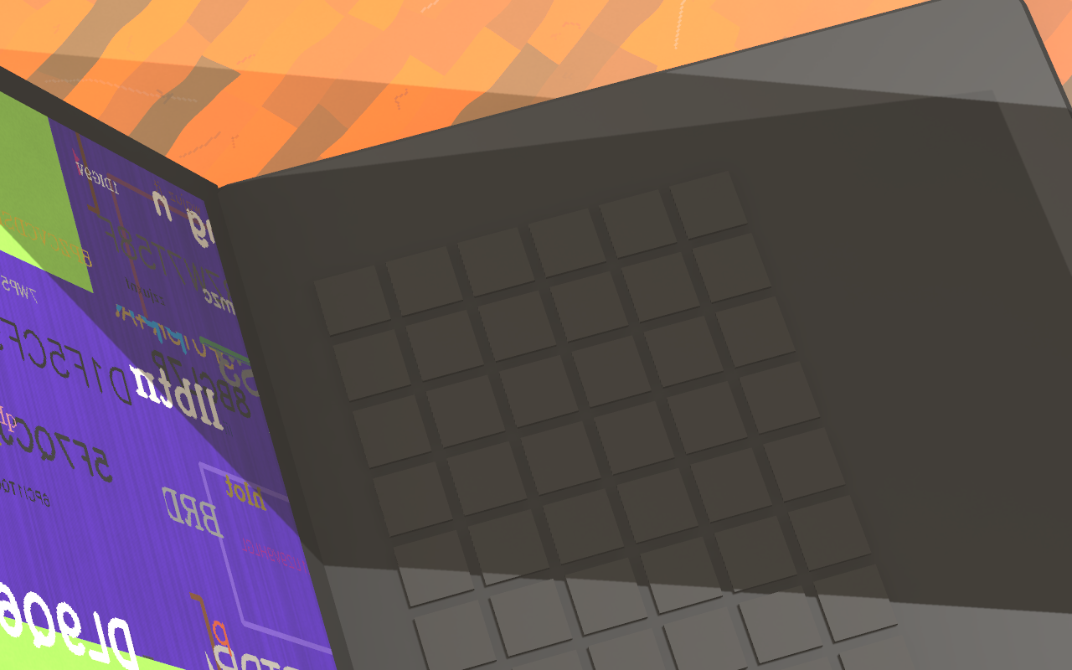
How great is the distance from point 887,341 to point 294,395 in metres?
0.150

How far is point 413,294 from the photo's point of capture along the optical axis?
748mm

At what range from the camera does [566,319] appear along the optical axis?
0.745 m

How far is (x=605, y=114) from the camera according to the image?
2.532 feet

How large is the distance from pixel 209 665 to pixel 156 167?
14.9cm

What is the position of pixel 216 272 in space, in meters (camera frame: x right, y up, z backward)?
(-0.080, 0.016, -0.738)

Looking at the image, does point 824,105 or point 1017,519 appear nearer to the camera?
point 1017,519

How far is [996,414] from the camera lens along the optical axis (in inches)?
28.87

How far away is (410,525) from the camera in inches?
28.36

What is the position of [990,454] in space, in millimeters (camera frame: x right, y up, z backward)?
(112, -30, -729)

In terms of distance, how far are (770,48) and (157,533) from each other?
0.754 ft

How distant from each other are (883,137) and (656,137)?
0.195 ft

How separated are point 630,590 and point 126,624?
0.143 metres

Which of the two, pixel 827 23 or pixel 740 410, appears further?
pixel 827 23

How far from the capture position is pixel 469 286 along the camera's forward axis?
2.460 feet

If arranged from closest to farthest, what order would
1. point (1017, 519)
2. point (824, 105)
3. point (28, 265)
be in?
1. point (28, 265)
2. point (1017, 519)
3. point (824, 105)

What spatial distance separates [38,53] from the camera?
795mm

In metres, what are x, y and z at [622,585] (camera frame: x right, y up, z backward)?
(0.021, -0.061, -0.713)

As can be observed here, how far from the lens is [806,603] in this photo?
27.98 inches

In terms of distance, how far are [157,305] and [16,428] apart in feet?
0.297

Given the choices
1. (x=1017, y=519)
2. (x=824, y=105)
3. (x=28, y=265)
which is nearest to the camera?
(x=28, y=265)

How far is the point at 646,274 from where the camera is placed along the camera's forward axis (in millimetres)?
750
